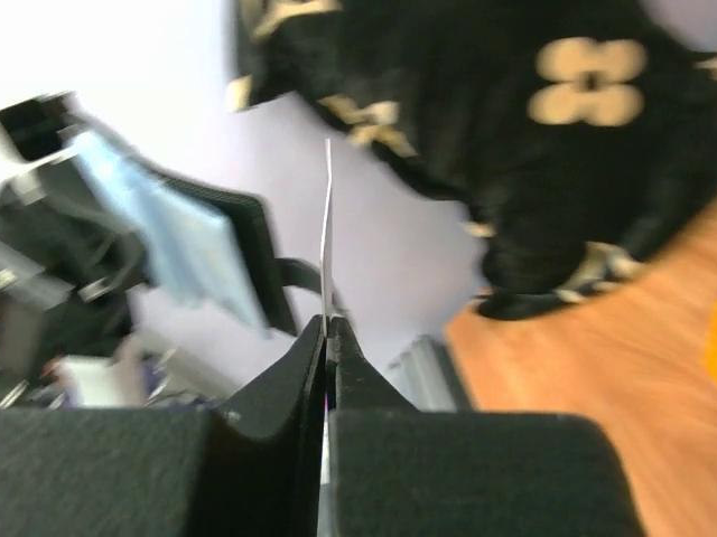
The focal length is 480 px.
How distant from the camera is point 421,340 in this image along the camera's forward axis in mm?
849

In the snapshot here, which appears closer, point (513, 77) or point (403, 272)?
point (513, 77)

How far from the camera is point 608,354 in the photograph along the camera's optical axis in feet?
1.711

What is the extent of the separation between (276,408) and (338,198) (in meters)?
0.685

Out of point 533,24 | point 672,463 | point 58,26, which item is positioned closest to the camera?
point 672,463

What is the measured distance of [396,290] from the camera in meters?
0.824

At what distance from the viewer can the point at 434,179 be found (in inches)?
25.31

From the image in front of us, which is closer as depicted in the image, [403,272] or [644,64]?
[644,64]

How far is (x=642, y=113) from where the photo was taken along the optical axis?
0.487m

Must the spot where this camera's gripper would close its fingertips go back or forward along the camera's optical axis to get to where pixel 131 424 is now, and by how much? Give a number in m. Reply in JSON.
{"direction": "back", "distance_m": 0.116}

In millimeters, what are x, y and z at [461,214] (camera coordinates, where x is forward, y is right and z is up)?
(767, 162, 86)

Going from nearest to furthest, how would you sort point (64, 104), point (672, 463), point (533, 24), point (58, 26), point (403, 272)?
1. point (64, 104)
2. point (672, 463)
3. point (533, 24)
4. point (58, 26)
5. point (403, 272)

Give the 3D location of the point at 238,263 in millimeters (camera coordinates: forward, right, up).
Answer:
(234, -59, 2)

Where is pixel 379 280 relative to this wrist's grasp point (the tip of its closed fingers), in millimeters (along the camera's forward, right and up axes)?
(665, 43, -1)

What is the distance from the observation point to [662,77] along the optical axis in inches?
18.96

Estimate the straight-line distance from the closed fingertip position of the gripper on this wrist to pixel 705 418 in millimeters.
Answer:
409

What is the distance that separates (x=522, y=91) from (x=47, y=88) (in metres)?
0.616

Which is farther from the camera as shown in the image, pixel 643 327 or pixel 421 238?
pixel 421 238

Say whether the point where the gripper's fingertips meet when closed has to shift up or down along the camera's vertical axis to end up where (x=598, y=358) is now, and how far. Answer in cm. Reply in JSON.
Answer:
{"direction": "down", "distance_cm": 8.0}

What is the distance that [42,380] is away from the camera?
2.558ft

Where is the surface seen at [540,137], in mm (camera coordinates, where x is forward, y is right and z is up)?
(511, 193, 139)

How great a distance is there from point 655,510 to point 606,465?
0.465 meters

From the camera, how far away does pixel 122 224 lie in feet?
0.901

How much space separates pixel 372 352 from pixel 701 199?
54.8 cm

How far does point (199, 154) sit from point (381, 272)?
1.113ft

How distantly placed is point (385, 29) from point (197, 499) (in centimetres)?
52.7

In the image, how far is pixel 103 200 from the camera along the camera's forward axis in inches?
11.74
